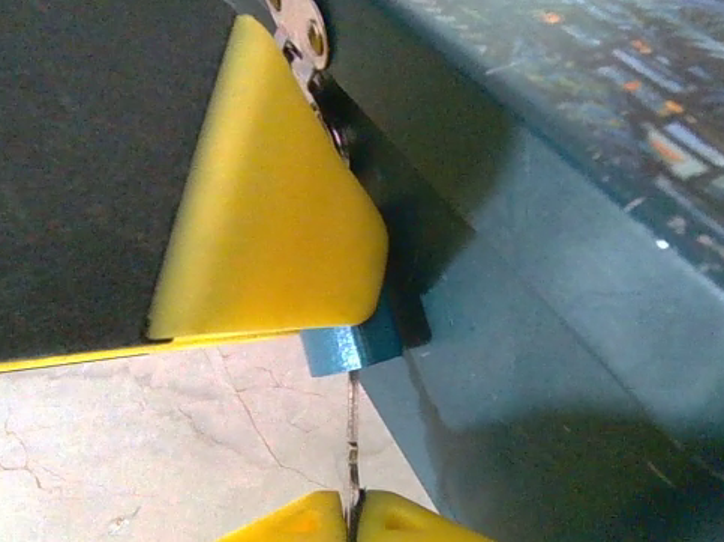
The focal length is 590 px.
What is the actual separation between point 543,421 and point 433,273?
0.090ft

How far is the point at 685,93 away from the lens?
62mm

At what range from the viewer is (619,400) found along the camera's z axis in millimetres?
70

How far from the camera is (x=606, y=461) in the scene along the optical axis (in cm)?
7.6

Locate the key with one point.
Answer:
[351, 445]

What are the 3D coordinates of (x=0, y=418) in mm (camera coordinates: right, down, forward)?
(-135, 55, 211)

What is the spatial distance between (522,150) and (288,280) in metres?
0.029

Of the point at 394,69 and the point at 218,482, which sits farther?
the point at 218,482

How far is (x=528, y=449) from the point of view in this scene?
0.090 m

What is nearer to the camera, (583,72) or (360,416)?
(583,72)

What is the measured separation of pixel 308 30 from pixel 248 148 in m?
0.038

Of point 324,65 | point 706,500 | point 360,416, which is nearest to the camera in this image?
point 706,500

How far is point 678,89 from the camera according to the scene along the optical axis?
0.063m

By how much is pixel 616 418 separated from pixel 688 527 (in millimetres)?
15

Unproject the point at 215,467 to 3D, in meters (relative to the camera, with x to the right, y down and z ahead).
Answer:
(-0.045, 0.060, 0.174)

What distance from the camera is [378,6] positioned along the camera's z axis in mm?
75

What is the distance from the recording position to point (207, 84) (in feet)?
0.197

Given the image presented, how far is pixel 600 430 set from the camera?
0.245 feet
